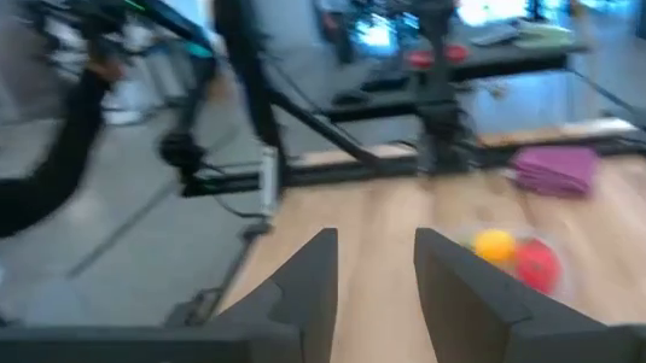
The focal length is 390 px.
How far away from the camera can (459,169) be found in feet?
2.58

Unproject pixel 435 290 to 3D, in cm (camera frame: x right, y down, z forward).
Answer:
(2.5, 2.4, 8.7)

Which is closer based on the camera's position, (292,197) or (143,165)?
(292,197)

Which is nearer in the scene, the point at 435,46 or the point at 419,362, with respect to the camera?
the point at 419,362

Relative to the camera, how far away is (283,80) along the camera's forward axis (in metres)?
0.83

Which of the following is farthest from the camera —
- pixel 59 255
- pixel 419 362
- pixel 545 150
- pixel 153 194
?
pixel 153 194

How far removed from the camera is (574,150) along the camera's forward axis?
2.305 ft

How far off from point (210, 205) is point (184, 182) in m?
0.10

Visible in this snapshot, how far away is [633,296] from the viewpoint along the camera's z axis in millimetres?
448

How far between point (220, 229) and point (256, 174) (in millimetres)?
186

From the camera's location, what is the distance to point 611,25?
401.6cm

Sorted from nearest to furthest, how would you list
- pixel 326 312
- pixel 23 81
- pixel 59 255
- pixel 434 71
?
pixel 326 312 → pixel 434 71 → pixel 59 255 → pixel 23 81

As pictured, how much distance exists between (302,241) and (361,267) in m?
0.14

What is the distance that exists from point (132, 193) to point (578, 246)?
3.19 metres

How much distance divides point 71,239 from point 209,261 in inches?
95.06

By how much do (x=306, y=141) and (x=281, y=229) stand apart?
35.4 cm

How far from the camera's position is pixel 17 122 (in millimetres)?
4671

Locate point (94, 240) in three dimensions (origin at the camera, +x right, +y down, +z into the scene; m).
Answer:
(-1.449, 0.376, 2.569)

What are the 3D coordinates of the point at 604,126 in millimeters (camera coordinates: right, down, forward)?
(607, -120, 801)

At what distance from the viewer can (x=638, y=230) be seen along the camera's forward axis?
0.54 metres

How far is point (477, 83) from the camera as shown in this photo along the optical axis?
101.8cm

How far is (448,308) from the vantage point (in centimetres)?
8.0

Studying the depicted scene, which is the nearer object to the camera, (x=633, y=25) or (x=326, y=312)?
(x=326, y=312)
